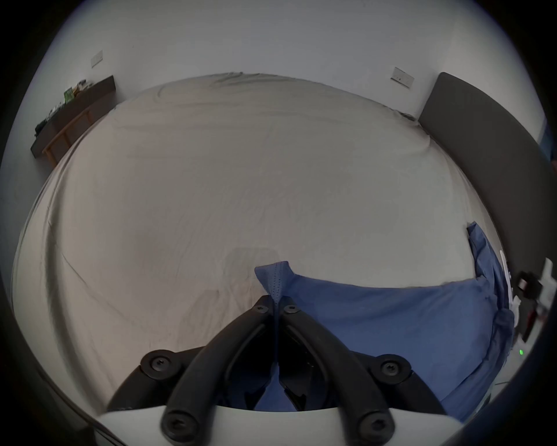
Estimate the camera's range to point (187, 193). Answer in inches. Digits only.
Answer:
7.2
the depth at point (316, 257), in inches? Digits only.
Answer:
6.3
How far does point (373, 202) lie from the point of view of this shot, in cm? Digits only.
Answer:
21.2
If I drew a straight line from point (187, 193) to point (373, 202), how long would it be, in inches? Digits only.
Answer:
9.9
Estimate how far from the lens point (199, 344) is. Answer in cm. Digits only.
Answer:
10.4
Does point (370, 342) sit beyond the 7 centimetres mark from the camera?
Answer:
yep
